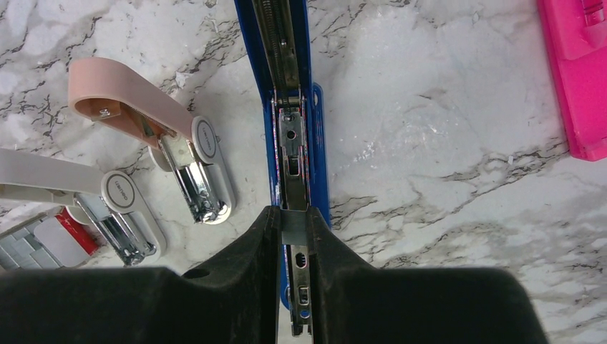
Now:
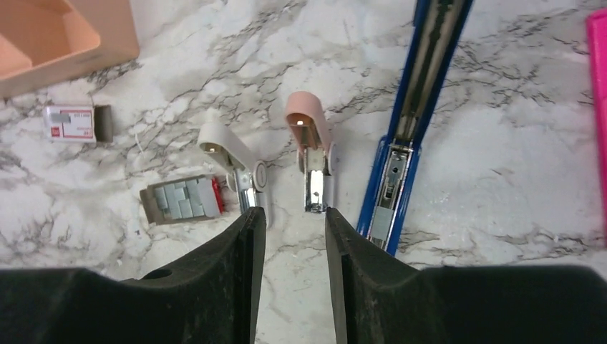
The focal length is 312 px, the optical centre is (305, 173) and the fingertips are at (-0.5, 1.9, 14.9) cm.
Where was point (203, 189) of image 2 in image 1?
[47, 234]
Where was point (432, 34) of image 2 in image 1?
out of view
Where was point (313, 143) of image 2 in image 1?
[161, 131]
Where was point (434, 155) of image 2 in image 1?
[341, 97]
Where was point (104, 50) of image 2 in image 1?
out of view
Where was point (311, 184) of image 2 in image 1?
[193, 182]
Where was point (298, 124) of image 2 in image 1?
[105, 115]
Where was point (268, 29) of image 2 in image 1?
out of view
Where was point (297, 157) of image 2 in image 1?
[152, 155]
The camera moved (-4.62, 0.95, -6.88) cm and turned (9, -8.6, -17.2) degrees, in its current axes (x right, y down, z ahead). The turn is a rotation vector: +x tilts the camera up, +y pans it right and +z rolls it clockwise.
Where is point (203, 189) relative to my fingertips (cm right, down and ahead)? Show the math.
Match in image 1: (47, 234)
Lens distortion: small
Without the rotation = (47, 234) rotated by (-9, 8.6, 17.2) degrees = (100, 209)
Parallax in x = 100 − 203 = -103 px
Pixels from centre = 100 − 305 = -205 px
Depth = (focal length × move right − pixels from centre × move ahead) ÷ parallax = (312 × (-4.62) − (-205) × (-6.88)) ÷ (-103) = (-1441.44 − 1410.4) ÷ (-103) = -2851.84 ÷ (-103) = 27.7 cm
Right of the camera = (x − centre x) × depth ÷ focal length = (203 − 305) × 27.7 ÷ 312 = -9.1 cm
Down from the camera = (y − centre y) × depth ÷ focal length = (189 − 173) × 27.7 ÷ 312 = 1.4 cm
From the fingertips = (right, down, depth) − fingertips = (-9.1, 1.4, 27.7) − (-0.5, 1.9, 14.9) = (-8.6, -0.5, 12.8) cm
Between the fingers? no
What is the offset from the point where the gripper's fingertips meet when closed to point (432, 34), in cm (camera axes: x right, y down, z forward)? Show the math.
Match in image 1: out of view, so can't triangulate
Estimated depth ≈ 14.9 cm
Right of the camera = (x − centre x) × depth ÷ focal length = (432 − 305) × 14.9 ÷ 312 = 6.1 cm
Down from the camera = (y − centre y) × depth ÷ focal length = (34 − 173) × 14.9 ÷ 312 = -6.6 cm
From the fingertips = (right, down, depth) − fingertips = (6.1, -6.6, 14.9) − (-0.5, 1.9, 14.9) = (6.6, -8.5, 0.0) cm
Between the fingers? no
